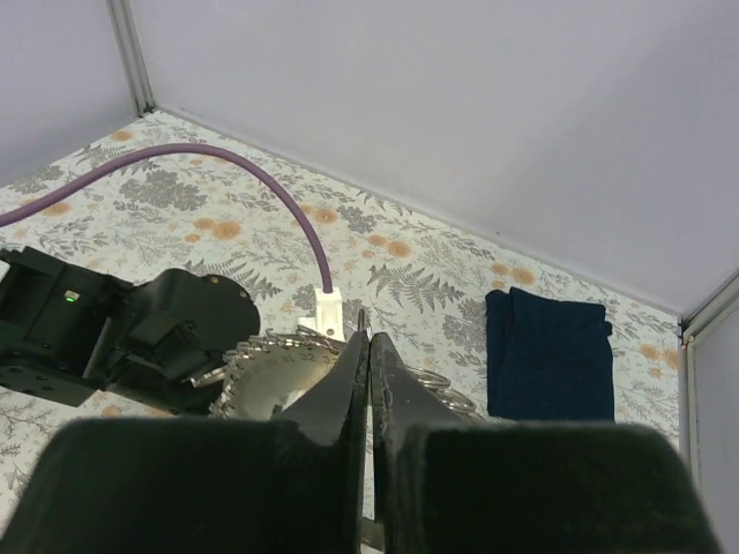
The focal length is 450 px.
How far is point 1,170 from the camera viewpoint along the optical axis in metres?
0.798

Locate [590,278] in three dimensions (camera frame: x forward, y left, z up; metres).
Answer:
(0.789, -0.381, 0.006)

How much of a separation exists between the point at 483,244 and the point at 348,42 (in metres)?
0.409

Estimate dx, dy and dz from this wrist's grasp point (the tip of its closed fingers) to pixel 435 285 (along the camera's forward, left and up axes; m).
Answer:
(0.578, -0.101, 0.013)

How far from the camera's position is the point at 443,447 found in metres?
0.033

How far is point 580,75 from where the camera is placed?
0.616 m

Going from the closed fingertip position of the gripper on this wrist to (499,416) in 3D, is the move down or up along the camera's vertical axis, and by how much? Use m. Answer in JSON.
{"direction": "down", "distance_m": 0.151}

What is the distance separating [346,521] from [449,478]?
1.55 inches

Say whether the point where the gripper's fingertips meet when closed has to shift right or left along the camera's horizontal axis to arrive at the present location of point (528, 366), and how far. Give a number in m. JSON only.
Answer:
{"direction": "right", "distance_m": 0.209}

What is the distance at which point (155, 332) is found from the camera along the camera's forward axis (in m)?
0.272

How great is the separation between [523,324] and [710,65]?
397 millimetres

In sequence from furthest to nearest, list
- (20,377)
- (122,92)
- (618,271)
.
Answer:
(122,92)
(618,271)
(20,377)

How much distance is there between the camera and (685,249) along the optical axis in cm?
70.3

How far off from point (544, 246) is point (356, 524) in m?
0.812

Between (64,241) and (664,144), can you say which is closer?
(664,144)

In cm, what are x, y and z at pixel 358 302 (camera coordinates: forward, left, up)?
(68.1, 2.3, -3.1)

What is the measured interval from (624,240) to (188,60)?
877 millimetres

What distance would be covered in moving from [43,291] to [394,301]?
0.480m

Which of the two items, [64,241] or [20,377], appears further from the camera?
[64,241]

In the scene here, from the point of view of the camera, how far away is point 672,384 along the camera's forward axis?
2.137 feet

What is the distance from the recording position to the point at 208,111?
3.136 feet

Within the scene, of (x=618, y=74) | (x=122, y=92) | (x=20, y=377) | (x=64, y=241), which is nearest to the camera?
(x=20, y=377)

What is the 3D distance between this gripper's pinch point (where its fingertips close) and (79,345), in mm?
228

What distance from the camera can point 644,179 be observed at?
0.664 m

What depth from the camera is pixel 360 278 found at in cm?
71.6

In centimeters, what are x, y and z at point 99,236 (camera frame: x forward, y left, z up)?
(70.5, 43.0, 7.3)
